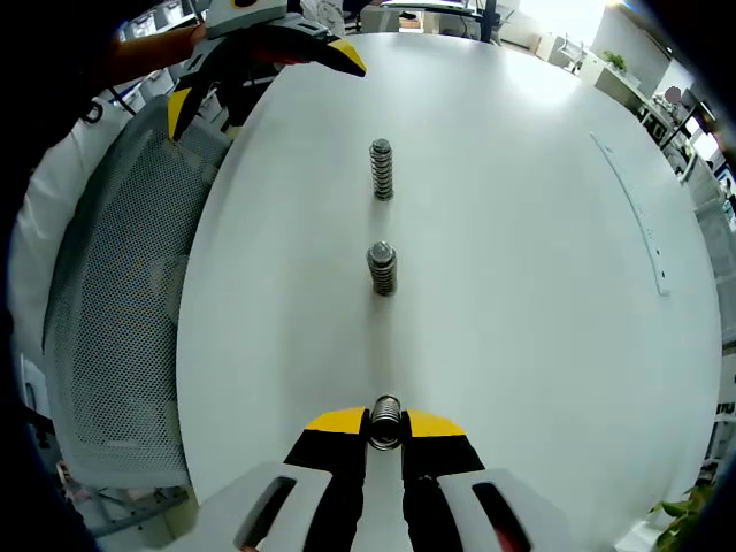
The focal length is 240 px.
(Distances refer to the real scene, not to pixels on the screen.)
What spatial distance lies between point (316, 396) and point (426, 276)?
0.12 m

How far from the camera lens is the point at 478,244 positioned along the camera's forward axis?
0.589 ft

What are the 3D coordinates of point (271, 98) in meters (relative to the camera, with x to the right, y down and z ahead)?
(-0.167, -0.308, 0.263)

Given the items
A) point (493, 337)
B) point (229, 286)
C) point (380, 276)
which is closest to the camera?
point (380, 276)

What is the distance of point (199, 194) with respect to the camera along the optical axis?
22.4 cm

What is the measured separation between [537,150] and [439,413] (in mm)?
301

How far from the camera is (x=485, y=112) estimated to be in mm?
228

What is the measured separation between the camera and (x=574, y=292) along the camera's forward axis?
16.5 centimetres

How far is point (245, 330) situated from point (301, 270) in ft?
0.22

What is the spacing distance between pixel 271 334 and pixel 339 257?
0.256 feet

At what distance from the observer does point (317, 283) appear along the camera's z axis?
17.8 centimetres

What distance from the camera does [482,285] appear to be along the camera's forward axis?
17.1 centimetres

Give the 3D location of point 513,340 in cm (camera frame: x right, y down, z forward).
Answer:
(10.0, 3.4, 15.9)

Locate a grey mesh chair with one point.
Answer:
(114, 323)

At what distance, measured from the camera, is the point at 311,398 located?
0.513ft

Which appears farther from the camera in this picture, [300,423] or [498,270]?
[498,270]

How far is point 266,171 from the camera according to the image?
213mm

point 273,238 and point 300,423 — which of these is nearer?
point 300,423
